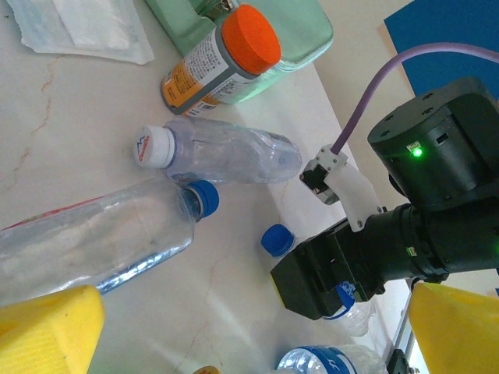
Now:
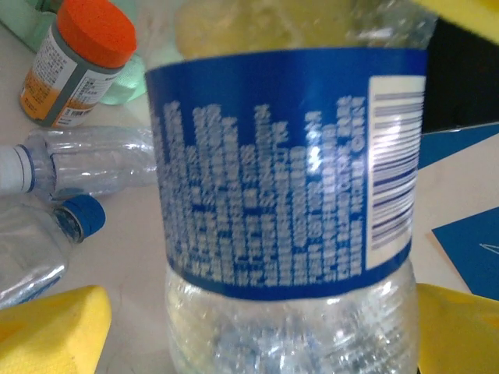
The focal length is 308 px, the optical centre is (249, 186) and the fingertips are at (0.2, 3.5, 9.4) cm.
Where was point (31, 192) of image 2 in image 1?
[165, 170]
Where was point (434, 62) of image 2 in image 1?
out of view
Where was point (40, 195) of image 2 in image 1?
[172, 173]
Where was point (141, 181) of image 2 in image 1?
[247, 178]
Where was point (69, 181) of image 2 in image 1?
[199, 166]
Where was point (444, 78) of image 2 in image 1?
out of view
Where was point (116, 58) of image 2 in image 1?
[262, 66]
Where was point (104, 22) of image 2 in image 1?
[261, 36]
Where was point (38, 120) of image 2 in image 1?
[173, 107]
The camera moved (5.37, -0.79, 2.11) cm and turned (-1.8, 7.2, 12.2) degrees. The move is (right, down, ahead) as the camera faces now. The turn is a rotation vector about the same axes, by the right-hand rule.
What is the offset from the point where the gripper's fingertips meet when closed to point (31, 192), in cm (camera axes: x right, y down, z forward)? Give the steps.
In image 1: (165, 170)
Lens distortion: small
With the camera's turn undone = (165, 170) rotated by (1.8, -7.2, -12.2) degrees = (119, 183)
Parallax in x = 119 − 31 = 88 px
Pixels from centre = 119 − 249 = -130 px
Depth = (focal length × move right − pixels from centre × move ahead) ÷ parallax = (308 × 5.37 − (-130) × 2.11) ÷ 88 = (1653.96 − (-274.3)) ÷ 88 = 1928.26 ÷ 88 = 21.9 cm
Right of the camera ≈ -15.8 cm
Down from the camera ≈ 0.5 cm
Offset = (right, down, depth) − fingertips = (-15.8, 0.5, 21.9) − (0.2, 3.5, 9.4) = (-16.0, -3.0, 12.5) cm
Would the fingertips close on that exact spot? no
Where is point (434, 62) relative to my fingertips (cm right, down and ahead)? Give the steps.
In image 1: out of view, so can't triangulate
Depth ≈ 9.4 cm
Right of the camera = (x − centre x) × depth ÷ focal length = (434 − 249) × 9.4 ÷ 308 = 5.6 cm
Down from the camera = (y − centre y) × depth ÷ focal length = (62 − 186) × 9.4 ÷ 308 = -3.8 cm
Offset = (right, down, depth) − fingertips = (5.6, -3.8, 9.4) − (0.2, 3.5, 9.4) = (5.4, -7.3, 0.0) cm
Would the fingertips close on that exact spot? no
